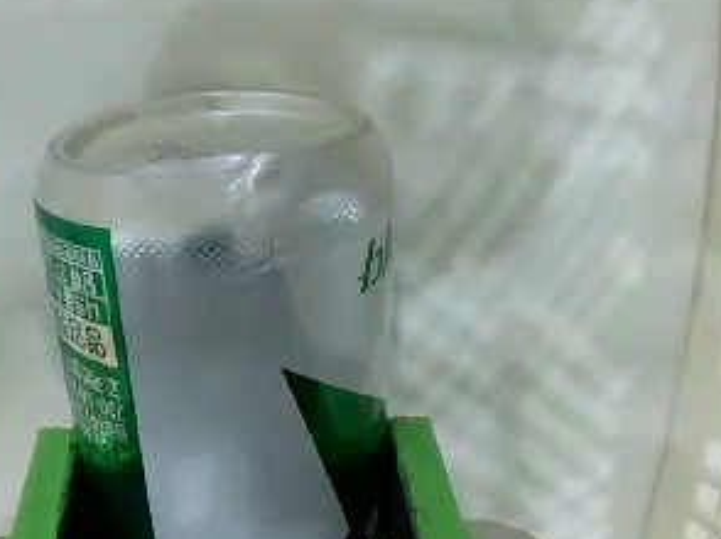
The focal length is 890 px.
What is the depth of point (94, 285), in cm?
11.8
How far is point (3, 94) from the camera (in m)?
0.15
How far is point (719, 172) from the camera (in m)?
0.16
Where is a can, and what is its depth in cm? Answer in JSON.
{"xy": [217, 224], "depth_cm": 11.2}
